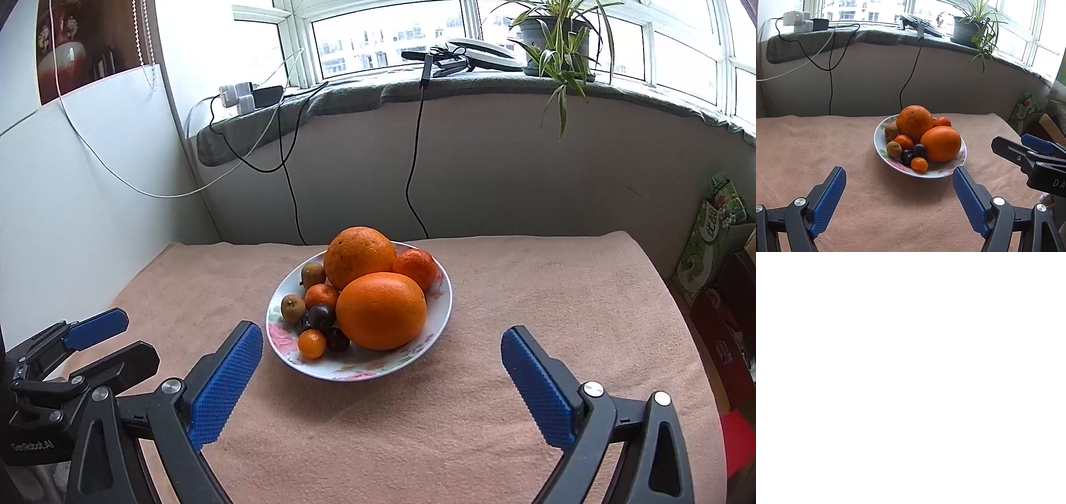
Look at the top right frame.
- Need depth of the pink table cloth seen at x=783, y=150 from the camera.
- about 24.3 cm
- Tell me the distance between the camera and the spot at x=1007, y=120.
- about 84.4 cm
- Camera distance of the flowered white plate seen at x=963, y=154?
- about 29.6 cm
